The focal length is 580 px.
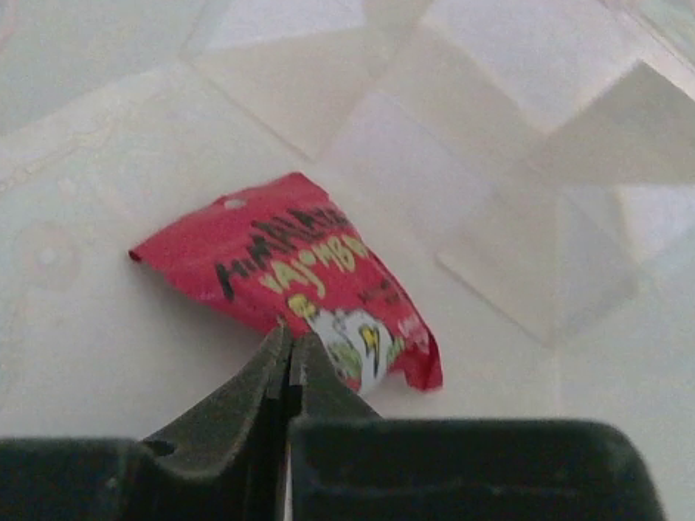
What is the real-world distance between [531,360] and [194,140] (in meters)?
0.173

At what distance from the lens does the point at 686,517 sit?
0.244 m

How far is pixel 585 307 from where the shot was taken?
30.4 centimetres

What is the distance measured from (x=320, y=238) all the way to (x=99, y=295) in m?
0.084

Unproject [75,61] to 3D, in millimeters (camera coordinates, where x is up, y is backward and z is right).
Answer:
(82, -233, -112)

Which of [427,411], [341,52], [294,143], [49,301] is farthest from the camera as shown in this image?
[341,52]

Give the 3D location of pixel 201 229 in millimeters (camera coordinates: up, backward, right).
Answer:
(11, -201, -51)

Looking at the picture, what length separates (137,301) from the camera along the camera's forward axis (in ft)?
0.589

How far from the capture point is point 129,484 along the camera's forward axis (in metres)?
0.031

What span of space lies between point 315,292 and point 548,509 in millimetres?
169

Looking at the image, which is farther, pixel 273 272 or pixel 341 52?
pixel 341 52

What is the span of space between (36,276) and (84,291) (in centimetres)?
1.4

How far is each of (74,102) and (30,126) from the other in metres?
0.023

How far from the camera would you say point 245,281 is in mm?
188

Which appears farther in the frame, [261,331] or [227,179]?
[227,179]

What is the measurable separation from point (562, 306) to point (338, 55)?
0.623ft

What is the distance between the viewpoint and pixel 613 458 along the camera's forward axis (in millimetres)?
34

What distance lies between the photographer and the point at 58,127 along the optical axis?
20.8cm

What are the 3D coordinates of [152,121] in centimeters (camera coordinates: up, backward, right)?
(5.7, -23.3, -8.0)

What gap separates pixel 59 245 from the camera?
0.178 m

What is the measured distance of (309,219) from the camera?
22.7 cm

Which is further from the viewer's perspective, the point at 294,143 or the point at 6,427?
the point at 294,143

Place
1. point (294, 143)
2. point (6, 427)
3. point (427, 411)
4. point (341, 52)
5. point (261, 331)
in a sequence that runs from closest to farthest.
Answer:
point (6, 427), point (261, 331), point (427, 411), point (294, 143), point (341, 52)
